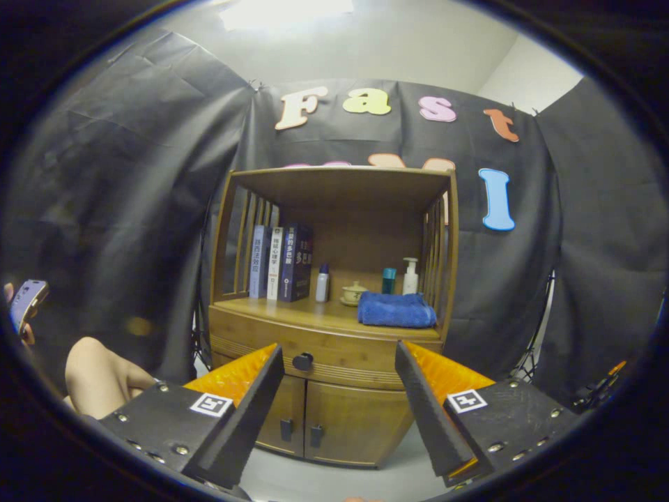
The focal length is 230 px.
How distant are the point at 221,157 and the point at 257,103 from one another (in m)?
0.518

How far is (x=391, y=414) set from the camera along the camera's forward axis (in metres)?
0.386

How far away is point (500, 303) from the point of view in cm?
72.0

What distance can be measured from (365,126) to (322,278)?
30.81 inches

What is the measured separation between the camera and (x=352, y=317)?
0.549 m

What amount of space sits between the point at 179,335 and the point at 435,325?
0.888 meters

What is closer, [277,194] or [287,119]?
[277,194]

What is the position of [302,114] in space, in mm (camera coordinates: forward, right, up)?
(945, -164, 788)

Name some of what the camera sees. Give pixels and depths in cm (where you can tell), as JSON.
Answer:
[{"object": "small white bottle", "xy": [323, 283], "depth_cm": 72.2}, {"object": "phone", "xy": [27, 301]}, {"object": "small lidded pot", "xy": [352, 293], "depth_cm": 67.9}, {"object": "folded blue towel", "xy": [396, 310], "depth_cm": 47.2}, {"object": "pump bottle", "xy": [410, 276], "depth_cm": 67.5}]

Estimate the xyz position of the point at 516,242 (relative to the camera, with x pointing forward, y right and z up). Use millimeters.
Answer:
(722, 746, 48)

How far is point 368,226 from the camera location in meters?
0.809

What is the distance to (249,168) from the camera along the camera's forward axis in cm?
96.5

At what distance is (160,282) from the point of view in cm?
65.4

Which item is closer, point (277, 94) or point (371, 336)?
point (371, 336)

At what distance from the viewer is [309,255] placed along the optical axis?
31.54 inches

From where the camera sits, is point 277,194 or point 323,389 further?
point 277,194

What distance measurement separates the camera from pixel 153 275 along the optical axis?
621 millimetres

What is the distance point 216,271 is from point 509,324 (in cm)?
109.1
